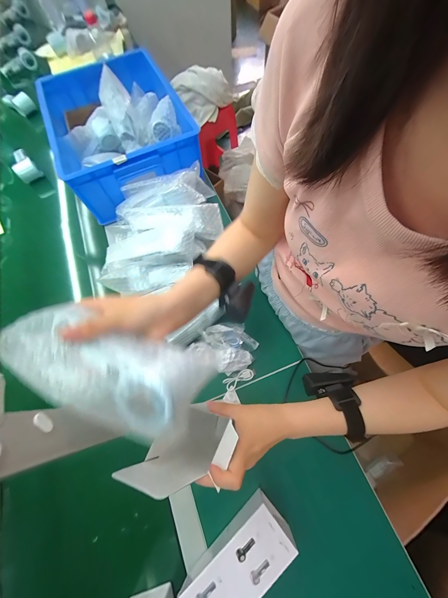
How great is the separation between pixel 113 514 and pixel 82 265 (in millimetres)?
604

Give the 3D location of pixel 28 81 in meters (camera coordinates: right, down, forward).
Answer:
(-0.889, -0.988, 1.036)

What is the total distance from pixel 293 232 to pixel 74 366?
25.3cm

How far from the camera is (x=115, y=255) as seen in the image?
0.480 meters

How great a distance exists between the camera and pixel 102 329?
0.227 metres

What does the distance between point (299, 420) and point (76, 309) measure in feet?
0.987

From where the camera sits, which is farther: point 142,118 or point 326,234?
point 142,118

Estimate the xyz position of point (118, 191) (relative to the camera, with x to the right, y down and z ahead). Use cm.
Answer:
(-27.4, -27.7, 59.1)

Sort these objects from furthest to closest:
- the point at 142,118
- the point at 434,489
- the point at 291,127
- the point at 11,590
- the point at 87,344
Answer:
1. the point at 434,489
2. the point at 142,118
3. the point at 11,590
4. the point at 87,344
5. the point at 291,127

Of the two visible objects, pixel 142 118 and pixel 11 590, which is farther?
pixel 142 118

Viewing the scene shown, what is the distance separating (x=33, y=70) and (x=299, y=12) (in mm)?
1504

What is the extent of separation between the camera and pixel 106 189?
0.574m

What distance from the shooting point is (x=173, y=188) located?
498 mm

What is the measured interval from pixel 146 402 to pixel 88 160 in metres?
0.658

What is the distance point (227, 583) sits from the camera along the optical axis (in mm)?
312

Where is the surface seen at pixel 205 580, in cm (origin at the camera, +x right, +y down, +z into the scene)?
(-2.6, 38.5, 31.2)

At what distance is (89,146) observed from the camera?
665 millimetres

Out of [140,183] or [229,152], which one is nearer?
[140,183]

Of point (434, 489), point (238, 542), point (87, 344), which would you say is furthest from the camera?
point (434, 489)

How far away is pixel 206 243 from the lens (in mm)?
566

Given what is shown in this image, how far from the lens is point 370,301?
0.210m

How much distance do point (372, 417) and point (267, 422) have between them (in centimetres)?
13.6

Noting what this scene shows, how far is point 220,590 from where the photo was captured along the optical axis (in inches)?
12.17
